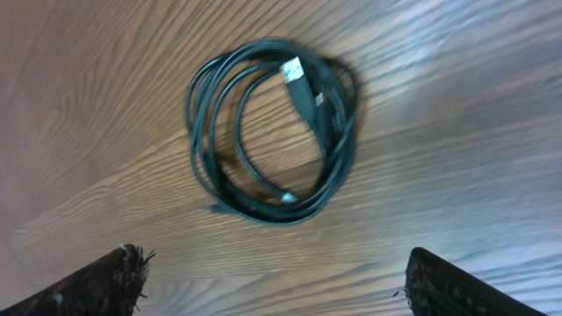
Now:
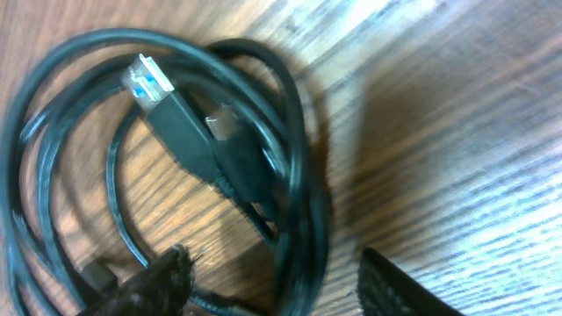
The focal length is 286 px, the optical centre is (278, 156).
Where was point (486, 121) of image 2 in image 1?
[437, 128]
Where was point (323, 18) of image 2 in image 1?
[380, 61]
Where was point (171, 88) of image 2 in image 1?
[303, 74]
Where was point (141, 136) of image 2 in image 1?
[266, 88]
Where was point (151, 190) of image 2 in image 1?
[259, 119]
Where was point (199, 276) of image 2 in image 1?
[272, 173]
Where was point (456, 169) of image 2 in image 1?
[418, 147]
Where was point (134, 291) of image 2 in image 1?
on the gripper
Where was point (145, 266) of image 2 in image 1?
[241, 161]
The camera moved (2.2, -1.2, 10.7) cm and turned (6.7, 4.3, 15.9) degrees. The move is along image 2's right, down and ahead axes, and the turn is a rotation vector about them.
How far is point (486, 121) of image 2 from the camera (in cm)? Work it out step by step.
Same point in image 1: (437, 128)
Lens distortion: small
Without the rotation = (437, 128) rotated by (-6.7, -4.3, -15.9) degrees = (400, 124)
Shift in x = 400 − 486 = -86 px
Pixels from centre = 400 − 278 = 122 px
Depth = (focal length × move right − pixels from centre × move ahead) / shift = (286 × 2.2 − 122 × 10.7) / (-86) = (629.2 − 1305.4) / (-86) = -676.2 / (-86) = 7.9 cm
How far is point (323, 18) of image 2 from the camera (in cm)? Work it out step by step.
Same point in image 1: (380, 61)
Lens distortion: small
Without the rotation = (380, 61) rotated by (-6.7, -4.3, -15.9) degrees = (330, 78)
Shift in y = 78 − 18 = 60 px
Pixels from centre = 78 − 156 = -78 px
Depth = (focal length × move down − pixels from centre × move ahead) / shift = (286 × (-1.2) − (-78) × 10.7) / 60 = (-343.2 − (-834.6)) / 60 = 491.4 / 60 = 8.2 cm
